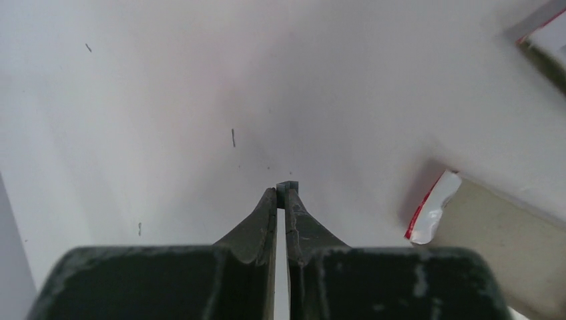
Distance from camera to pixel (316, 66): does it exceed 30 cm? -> Nope
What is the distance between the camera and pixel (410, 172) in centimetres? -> 13.8 cm
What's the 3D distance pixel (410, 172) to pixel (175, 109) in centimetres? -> 17.5 cm
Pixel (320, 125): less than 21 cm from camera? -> Yep
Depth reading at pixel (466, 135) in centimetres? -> 12.4 cm
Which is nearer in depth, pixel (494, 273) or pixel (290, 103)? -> Pixel (494, 273)
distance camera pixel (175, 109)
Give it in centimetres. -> 22.3 cm
